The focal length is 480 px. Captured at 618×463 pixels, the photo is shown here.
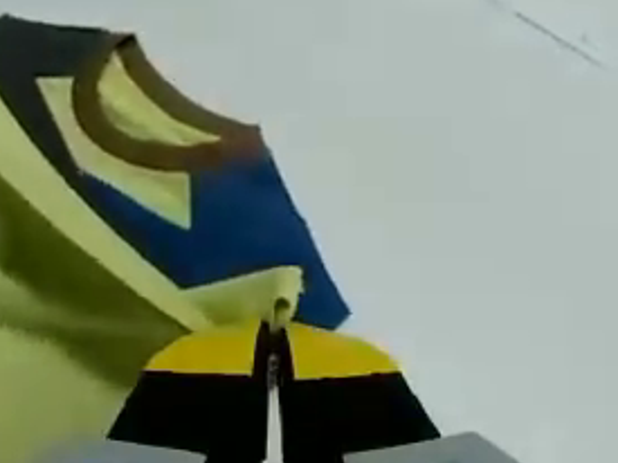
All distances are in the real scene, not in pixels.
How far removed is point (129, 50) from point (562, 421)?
1.162 ft

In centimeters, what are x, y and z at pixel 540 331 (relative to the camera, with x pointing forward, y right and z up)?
(24.0, 12.7, -6.2)

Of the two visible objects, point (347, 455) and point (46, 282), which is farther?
point (46, 282)

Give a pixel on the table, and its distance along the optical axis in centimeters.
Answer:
[551,207], 28.6 centimeters

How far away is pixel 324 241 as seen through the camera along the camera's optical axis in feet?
0.82

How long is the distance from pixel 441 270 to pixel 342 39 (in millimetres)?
197

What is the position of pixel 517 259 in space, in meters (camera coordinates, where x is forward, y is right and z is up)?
(0.262, 0.122, -0.022)

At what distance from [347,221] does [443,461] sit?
0.653 ft

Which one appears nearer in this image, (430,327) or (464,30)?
(430,327)

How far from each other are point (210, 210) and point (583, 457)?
0.797 feet

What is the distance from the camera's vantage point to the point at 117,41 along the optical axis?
296 mm

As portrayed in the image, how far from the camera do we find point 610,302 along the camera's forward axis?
0.25 metres

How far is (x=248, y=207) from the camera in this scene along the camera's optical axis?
24.7 centimetres

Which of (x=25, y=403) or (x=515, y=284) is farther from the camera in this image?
(x=515, y=284)

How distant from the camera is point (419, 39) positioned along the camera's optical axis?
35.8cm

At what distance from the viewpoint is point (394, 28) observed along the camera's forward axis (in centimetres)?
36.2

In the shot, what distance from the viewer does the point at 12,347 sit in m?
0.18

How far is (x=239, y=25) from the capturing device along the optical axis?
13.15 inches
